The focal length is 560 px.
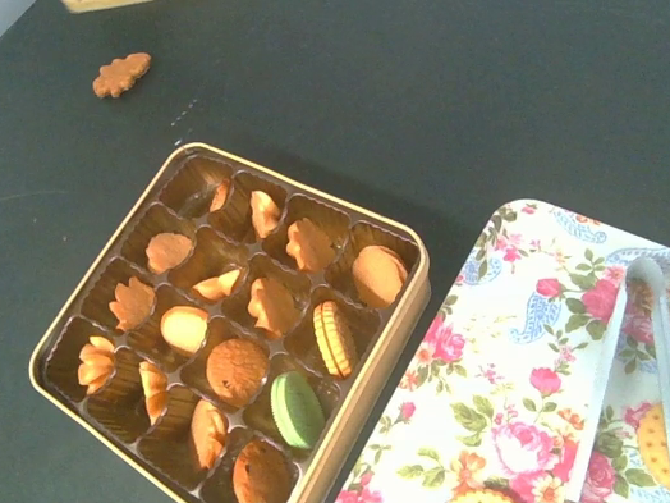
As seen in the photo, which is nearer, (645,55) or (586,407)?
(586,407)

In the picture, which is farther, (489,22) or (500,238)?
(489,22)

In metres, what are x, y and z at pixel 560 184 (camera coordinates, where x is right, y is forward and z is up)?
(0.140, 0.358, 0.042)

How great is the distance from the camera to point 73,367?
12.93 inches

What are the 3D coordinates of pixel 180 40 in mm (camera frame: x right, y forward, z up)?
(-138, 480, 189)

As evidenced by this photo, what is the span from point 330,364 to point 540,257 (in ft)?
0.473

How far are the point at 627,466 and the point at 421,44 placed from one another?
0.308 metres

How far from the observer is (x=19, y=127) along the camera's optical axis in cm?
47.8

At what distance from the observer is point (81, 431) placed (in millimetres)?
351

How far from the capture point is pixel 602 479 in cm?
28.9

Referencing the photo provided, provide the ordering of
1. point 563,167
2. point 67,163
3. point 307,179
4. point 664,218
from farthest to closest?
point 67,163, point 307,179, point 563,167, point 664,218

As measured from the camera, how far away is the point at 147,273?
0.338 metres

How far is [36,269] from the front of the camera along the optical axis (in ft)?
1.344

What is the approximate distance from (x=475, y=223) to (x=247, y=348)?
6.38 inches

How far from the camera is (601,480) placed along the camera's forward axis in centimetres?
28.9

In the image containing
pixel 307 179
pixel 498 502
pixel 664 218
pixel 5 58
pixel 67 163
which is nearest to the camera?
pixel 498 502

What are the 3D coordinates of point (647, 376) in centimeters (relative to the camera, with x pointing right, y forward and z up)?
(16.2, 30.3, -6.5)

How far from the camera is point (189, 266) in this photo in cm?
33.6

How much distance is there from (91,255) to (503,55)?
0.337m

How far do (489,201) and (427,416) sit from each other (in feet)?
0.461

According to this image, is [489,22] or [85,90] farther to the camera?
[85,90]

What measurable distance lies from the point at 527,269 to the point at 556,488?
0.119 metres

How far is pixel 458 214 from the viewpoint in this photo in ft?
1.191
